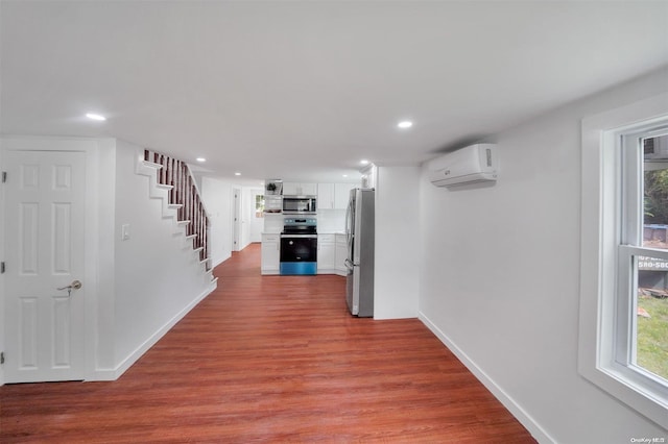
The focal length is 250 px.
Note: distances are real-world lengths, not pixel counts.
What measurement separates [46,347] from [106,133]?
1875 mm

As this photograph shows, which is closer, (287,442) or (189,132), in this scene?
(287,442)

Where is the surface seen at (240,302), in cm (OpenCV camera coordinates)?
(-149, 129, 399)

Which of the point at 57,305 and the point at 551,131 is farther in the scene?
the point at 57,305

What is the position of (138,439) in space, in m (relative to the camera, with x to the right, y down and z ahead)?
(-1.26, 1.40, 1.61)

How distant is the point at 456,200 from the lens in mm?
2617

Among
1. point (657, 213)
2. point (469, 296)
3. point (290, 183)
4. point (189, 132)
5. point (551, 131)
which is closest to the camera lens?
point (657, 213)

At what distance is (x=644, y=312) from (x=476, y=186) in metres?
1.33

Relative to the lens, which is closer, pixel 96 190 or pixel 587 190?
pixel 587 190

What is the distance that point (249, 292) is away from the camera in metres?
4.49

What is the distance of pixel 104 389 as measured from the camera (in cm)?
207

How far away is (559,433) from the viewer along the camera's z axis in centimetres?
151

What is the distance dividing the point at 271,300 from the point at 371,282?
1705mm

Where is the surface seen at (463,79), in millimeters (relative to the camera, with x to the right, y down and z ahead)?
(611, -670, 1177)

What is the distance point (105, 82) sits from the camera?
4.00ft

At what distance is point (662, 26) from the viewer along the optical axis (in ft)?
2.68

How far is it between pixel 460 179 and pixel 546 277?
1.01m

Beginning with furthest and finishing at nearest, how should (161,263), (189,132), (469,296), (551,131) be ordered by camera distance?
(161,263), (469,296), (189,132), (551,131)

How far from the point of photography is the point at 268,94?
1.33 metres

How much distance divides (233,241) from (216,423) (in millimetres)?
6828

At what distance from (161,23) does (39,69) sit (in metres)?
0.78

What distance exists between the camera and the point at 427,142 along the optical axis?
7.48 ft

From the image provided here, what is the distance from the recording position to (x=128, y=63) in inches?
41.4
